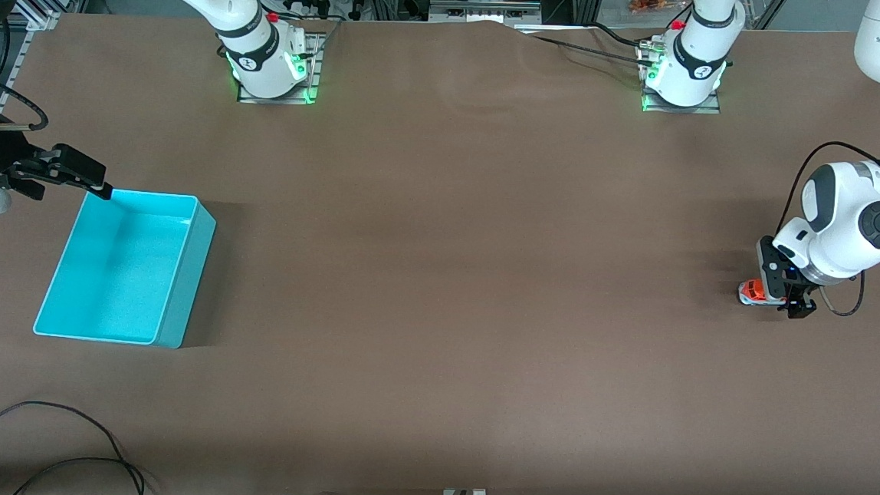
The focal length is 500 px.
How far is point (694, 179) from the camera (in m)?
1.18
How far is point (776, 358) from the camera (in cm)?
105.0
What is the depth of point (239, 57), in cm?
113.7
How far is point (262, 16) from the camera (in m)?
1.11
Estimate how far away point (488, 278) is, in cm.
110.5
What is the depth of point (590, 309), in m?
1.08
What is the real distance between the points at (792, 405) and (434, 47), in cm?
116.6
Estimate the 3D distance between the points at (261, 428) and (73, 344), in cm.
46.0
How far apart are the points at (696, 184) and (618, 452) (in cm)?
64.3
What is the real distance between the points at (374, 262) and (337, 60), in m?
0.57
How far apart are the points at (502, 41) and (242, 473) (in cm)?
115.2
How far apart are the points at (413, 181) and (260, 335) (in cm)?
48.4
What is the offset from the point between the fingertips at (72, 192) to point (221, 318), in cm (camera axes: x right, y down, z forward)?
-0.3, 20.4, 40.6
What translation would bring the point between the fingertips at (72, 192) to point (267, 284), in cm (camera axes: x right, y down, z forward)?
8.7, 13.0, 42.9
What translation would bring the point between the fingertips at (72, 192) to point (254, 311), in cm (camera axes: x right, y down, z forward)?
6.4, 19.0, 41.2
